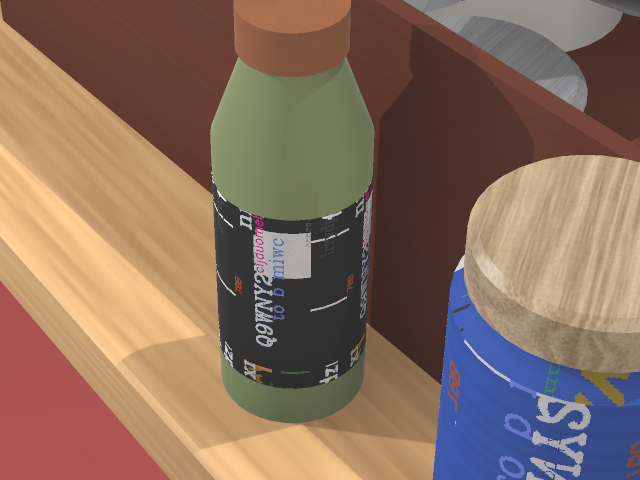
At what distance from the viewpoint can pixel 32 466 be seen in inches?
60.27

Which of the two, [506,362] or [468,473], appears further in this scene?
[468,473]

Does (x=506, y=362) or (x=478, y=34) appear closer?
(x=506, y=362)

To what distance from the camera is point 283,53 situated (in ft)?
1.216

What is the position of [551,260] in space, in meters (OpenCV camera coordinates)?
(0.046, 0.004, 0.298)

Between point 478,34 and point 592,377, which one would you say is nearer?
point 592,377

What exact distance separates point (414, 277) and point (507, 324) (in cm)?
15.1

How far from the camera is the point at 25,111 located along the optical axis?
22.37 inches

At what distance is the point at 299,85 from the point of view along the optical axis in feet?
1.241

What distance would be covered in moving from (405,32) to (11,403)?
4.170 ft

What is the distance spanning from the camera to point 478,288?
30.2 cm

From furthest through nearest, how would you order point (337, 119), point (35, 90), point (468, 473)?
1. point (35, 90)
2. point (337, 119)
3. point (468, 473)

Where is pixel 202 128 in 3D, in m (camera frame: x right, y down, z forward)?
(-0.041, -0.039, 0.516)

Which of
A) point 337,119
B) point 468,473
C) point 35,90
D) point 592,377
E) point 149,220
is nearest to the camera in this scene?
point 592,377

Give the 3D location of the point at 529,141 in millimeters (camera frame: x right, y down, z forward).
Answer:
(53, -25, 377)

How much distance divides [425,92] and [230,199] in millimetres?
61

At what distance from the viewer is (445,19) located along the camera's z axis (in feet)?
1.806

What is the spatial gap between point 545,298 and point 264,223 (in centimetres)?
12.5

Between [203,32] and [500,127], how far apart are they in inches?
5.48

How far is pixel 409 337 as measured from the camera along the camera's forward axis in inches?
18.26

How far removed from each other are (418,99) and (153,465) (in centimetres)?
117.5

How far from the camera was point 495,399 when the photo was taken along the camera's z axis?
307 millimetres

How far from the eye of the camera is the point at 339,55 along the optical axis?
14.89 inches
